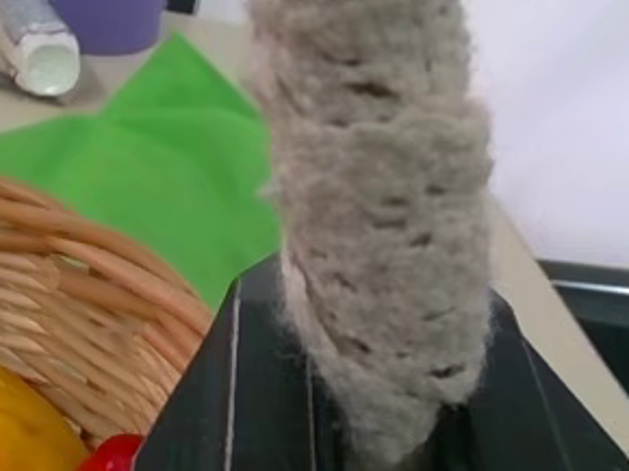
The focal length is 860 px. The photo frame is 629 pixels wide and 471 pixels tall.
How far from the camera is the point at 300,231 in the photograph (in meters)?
0.061

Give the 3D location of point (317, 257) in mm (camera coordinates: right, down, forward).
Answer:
(0, 2, 61)

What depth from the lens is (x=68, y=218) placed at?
0.201 m

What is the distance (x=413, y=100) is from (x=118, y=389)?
16.3 centimetres

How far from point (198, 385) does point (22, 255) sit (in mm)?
157

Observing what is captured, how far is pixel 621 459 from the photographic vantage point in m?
0.063

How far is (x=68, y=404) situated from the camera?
210 mm

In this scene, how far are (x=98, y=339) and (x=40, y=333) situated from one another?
0.016 metres

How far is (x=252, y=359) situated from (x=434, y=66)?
25 millimetres

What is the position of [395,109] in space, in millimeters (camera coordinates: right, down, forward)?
(5, -9, 59)

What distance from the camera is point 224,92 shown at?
19.62 inches

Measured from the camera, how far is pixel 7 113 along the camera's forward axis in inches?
17.78

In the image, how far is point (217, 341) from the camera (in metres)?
0.066

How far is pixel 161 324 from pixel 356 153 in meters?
0.147

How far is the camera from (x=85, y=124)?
1.318ft

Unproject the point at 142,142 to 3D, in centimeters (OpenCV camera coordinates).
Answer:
(-8.0, -4.3, 39.5)

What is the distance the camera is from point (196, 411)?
2.38 inches

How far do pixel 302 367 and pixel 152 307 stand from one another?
140 mm
